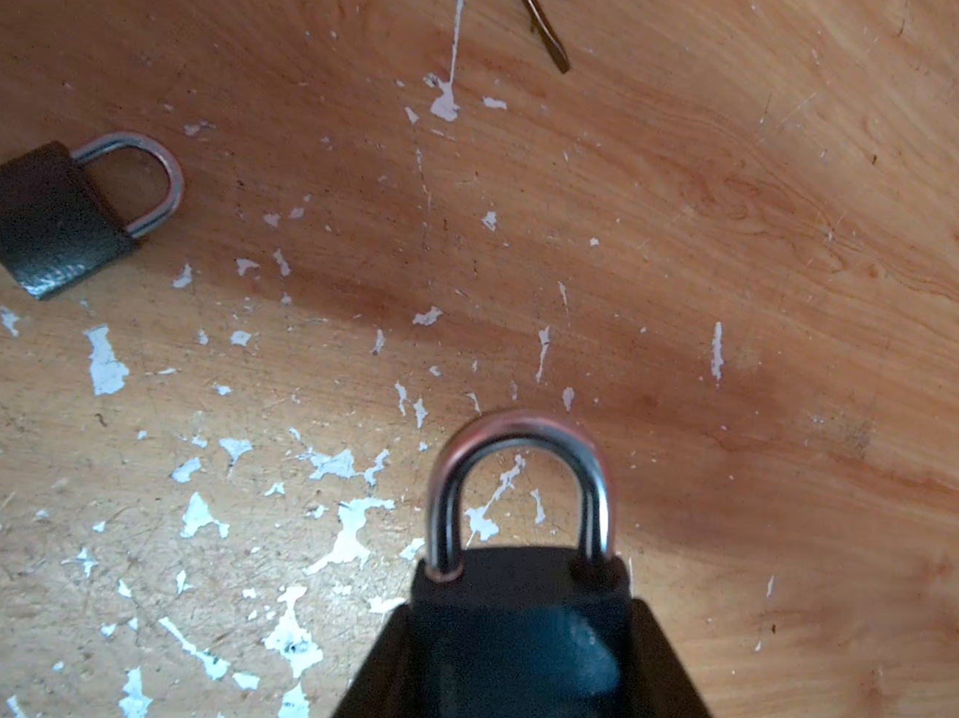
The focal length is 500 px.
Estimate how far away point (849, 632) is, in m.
0.33
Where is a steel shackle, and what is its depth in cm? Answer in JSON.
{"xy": [510, 428], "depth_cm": 7.9}
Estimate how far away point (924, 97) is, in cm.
31.8
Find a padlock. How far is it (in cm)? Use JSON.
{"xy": [34, 208], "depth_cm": 13.5}
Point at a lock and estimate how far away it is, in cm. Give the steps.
Location: (519, 614)
Edges: (412, 586), (630, 601)
Apparent span = √((630 - 412)² + (601 - 586)²) = 219 px
Real span ≈ 3.6 cm
Distance from the camera = focal length × real span / apparent span = 500 × 3.6 / 219 = 8.2 cm
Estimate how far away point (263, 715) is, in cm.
18.0
